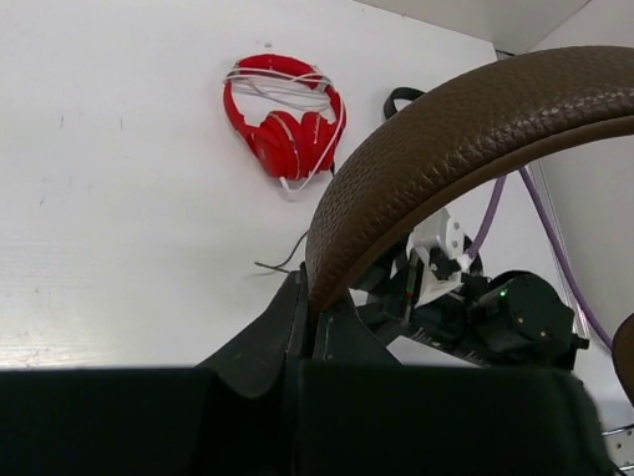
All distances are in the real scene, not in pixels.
Q: The spot at pixel (x=222, y=54) and the spot at pixel (x=554, y=39): distance? No need to be exact.
A: 72 cm
Q: Please report the distance between the lens and the spot at pixel (x=583, y=31). No need to be exact.
A: 94 cm
Q: Which is the more distant of the spot at pixel (x=117, y=165) and the spot at pixel (x=295, y=192)?
A: The spot at pixel (x=295, y=192)
